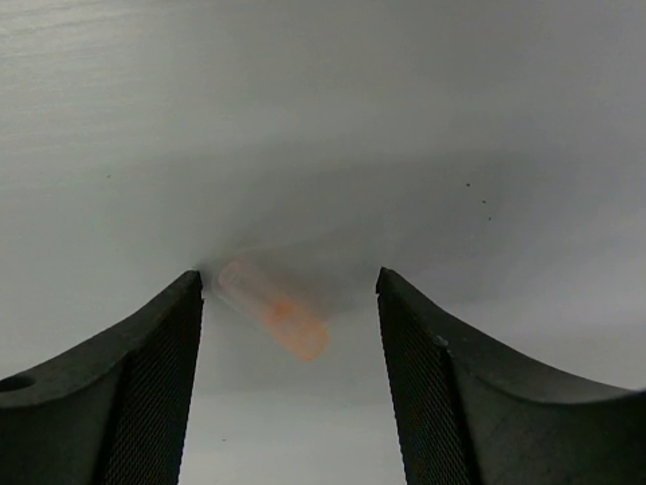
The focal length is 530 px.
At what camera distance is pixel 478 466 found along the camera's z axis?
7.3 cm

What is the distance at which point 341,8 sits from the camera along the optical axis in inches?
4.20

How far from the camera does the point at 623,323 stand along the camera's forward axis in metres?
0.177

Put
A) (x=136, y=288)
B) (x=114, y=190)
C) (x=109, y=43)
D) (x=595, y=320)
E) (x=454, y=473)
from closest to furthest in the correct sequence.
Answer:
(x=454, y=473)
(x=109, y=43)
(x=114, y=190)
(x=136, y=288)
(x=595, y=320)

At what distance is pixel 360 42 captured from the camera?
0.111m

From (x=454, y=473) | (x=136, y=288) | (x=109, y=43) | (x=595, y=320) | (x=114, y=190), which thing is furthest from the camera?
(x=595, y=320)

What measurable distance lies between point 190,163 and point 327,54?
42 mm

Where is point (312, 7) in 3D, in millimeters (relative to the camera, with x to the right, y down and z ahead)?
(-2, -48, 106)

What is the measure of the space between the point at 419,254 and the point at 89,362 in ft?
0.307

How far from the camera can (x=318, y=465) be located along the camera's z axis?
8.52 inches

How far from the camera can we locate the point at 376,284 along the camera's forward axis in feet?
0.512

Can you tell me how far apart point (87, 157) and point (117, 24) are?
0.111 ft

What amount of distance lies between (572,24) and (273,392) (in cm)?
14.1

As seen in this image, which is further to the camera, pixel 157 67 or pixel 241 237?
pixel 241 237

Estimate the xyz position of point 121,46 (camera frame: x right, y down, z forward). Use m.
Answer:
(-0.043, -0.042, 0.107)

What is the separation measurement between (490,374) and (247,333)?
0.096 m

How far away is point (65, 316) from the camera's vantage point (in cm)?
15.4

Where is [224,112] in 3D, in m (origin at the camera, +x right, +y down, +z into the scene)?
(-0.023, -0.030, 0.118)

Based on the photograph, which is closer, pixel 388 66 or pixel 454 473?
pixel 454 473

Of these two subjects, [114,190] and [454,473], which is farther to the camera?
[114,190]

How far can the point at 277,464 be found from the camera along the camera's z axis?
21.3 centimetres

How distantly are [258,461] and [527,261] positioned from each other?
13.0 centimetres

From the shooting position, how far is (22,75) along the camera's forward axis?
0.109m
